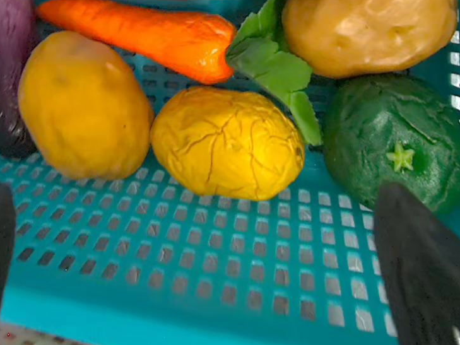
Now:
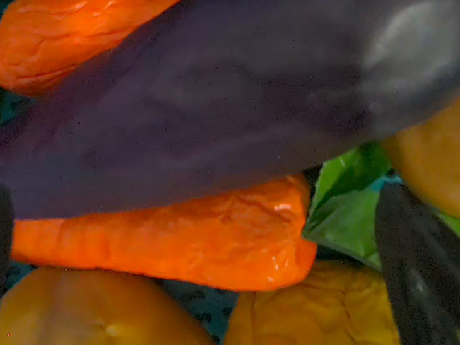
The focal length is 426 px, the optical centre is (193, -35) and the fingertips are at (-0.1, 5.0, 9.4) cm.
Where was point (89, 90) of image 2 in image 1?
out of view
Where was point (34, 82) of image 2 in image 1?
out of view
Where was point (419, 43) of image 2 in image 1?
out of view
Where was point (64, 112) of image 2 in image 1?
out of view
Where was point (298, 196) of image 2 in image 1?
[229, 30]
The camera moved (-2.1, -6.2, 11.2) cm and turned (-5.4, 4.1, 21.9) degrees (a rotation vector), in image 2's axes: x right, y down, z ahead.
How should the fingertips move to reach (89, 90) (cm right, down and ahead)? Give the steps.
In image 1: out of view, so can't triangulate
Estimated depth: about 11.8 cm
Right of the camera: about -2.9 cm
Down from the camera: about 3.3 cm
Offset = (right, down, depth) - fingertips = (-2.9, 3.3, 11.8) - (-0.1, 5.0, 9.4) = (-2.8, -1.7, 2.4) cm
Between the fingers? no
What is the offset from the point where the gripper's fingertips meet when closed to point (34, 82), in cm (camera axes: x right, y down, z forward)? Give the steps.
In image 1: out of view, so can't triangulate
Estimated depth: about 14.2 cm
Right of the camera: about -5.3 cm
Down from the camera: about 3.7 cm
Offset = (right, down, depth) - fingertips = (-5.3, 3.7, 14.2) - (-0.1, 5.0, 9.4) = (-5.2, -1.3, 4.8) cm
Between the fingers? no
